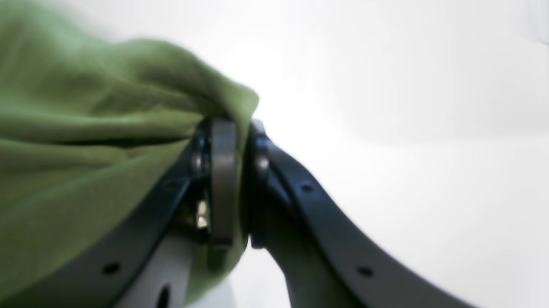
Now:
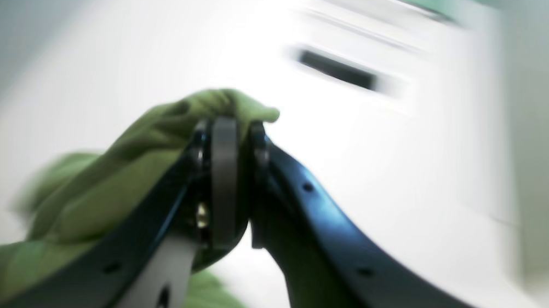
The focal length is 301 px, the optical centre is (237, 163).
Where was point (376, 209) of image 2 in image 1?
[386, 43]
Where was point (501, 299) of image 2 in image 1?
[544, 137]
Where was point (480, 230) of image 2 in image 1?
[525, 54]
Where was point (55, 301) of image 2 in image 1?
on the gripper
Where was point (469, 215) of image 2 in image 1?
[513, 37]
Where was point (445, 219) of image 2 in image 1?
[480, 46]
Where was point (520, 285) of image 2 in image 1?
out of view
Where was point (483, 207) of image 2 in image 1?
[532, 24]
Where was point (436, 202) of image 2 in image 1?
[470, 24]
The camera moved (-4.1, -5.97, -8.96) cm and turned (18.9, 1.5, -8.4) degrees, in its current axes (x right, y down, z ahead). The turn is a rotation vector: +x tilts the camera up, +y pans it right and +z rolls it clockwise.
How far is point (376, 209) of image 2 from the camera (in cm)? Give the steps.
Match in image 1: (386, 43)
Lens distortion: small
Without the rotation = (386, 43) rotated by (-18.9, -1.5, 8.4) degrees = (376, 169)
Shift in y = 169 - 209 = -40 px
Pixels from centre = 169 - 163 = 6 px
Depth = (focal length * move down - pixels from centre * move ahead) / shift = (301 * (-5.97) - 6 * (-8.96)) / (-40) = (-1796.97 - (-53.76)) / (-40) = -1743.21 / (-40) = 43.6 cm
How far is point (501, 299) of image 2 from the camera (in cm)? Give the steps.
Match in image 1: (544, 137)
Lens distortion: small
Without the rotation = (544, 137) rotated by (-18.9, -1.5, 8.4) degrees = (537, 284)
Shift in x = 537 - 501 = 36 px
Pixels from centre = 537 - 237 = 300 px
Depth = (focal length * move right - pixels from centre * move ahead) / shift = (301 * (-4.1) - 300 * (-8.96)) / 36 = (-1234.1 - (-2688)) / 36 = 1453.9 / 36 = 40.4 cm
